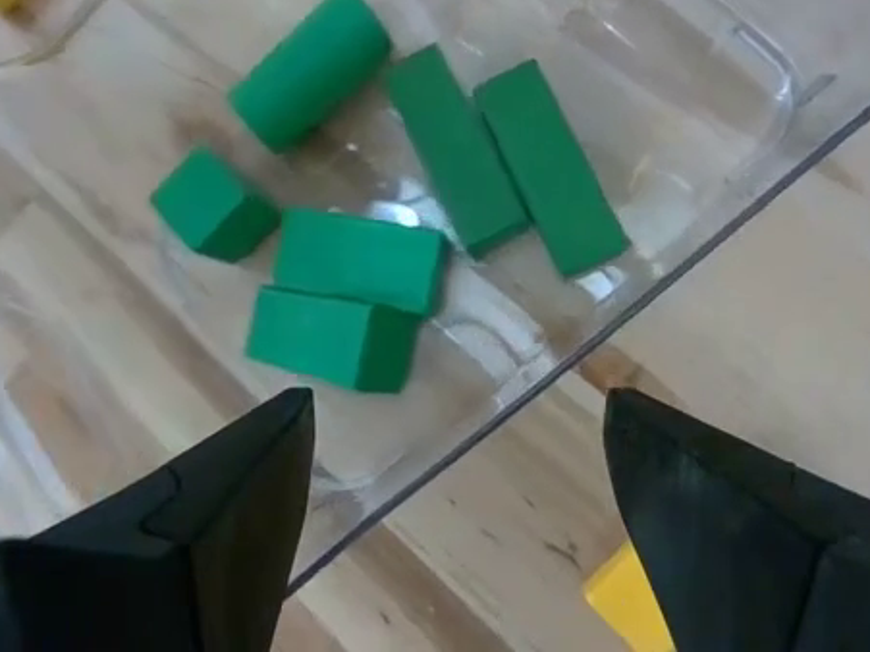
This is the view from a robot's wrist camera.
Operator: The green round block at (325, 60) is the target. Which way does the yellow block at (622, 600) have to move in the image to reach it, right or left?
Robot: Left
Operator: Is the green bar-shaped block at (450, 137) within 28 centimeters of the gripper's fingertips in a straight line?
Robot: Yes
Operator: If someone slid the green bar-shaped block at (450, 137) over to the yellow block at (622, 600), would it travel up or down in the frame?
Robot: Down
Operator: Considering only vertical motion in the image, which direction moves the gripper away from the green round block at (325, 60)?
Robot: Down
